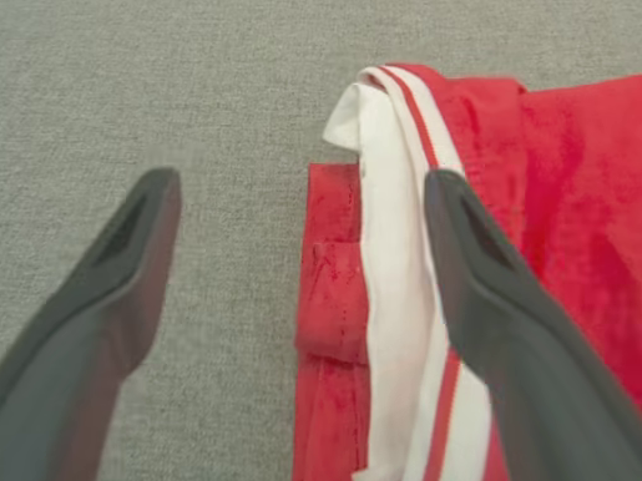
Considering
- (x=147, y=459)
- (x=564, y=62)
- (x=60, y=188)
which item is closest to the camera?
(x=147, y=459)

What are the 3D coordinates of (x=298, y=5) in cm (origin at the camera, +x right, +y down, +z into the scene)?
(-1.0, -11.3, 28.2)

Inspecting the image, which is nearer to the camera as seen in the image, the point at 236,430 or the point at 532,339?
the point at 532,339

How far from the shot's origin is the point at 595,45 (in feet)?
0.844

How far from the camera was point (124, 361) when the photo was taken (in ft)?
0.269

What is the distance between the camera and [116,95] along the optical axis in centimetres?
23.8

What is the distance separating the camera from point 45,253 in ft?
0.623

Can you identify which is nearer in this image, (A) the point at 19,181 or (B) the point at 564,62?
(A) the point at 19,181

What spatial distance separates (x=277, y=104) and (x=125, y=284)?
163 millimetres

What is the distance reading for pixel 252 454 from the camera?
159 mm

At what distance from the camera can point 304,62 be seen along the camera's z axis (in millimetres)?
251

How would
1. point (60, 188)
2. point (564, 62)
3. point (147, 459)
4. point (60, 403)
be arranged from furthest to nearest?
1. point (564, 62)
2. point (60, 188)
3. point (147, 459)
4. point (60, 403)

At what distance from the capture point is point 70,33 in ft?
0.890

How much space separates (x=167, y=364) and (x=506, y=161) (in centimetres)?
10.6

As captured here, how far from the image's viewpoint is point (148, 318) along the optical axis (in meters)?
0.087

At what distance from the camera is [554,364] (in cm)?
7.6

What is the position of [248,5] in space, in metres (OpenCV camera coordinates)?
(-0.035, -0.114, 0.283)

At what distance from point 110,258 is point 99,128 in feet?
0.516

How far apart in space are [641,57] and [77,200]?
228 mm

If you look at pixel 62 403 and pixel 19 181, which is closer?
pixel 62 403

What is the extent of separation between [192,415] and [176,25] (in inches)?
7.25

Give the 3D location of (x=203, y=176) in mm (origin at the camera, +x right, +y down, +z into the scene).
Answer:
(-40, -22, 210)

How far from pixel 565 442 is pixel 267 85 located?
0.196 m
